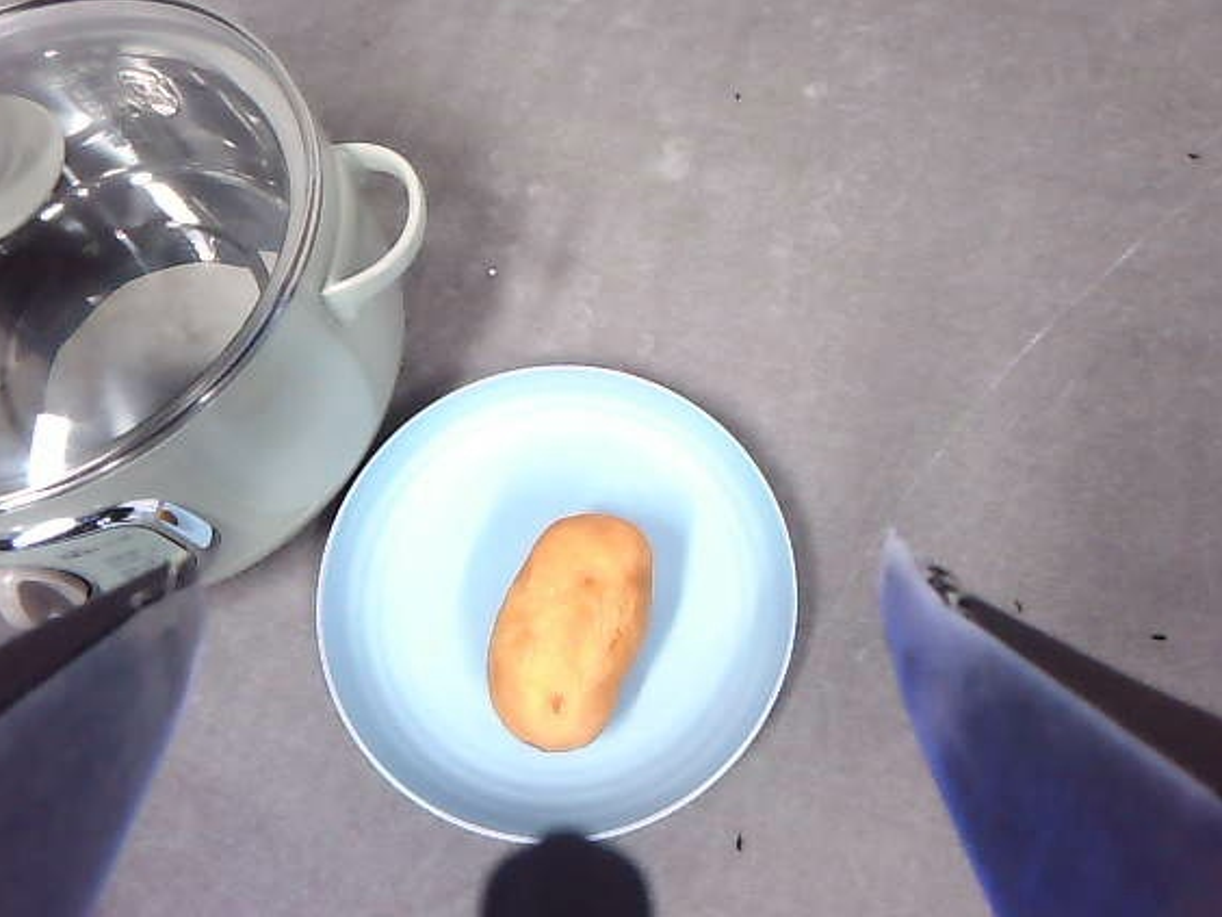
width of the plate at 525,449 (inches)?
I'd put it at 7.8 inches.

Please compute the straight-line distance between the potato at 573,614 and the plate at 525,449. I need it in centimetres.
~10.5 centimetres

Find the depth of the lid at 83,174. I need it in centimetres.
It's roughly 46.2 centimetres from the lens.

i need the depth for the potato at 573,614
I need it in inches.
About 14.5 inches.

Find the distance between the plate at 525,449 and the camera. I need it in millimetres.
Estimated at 453 millimetres.

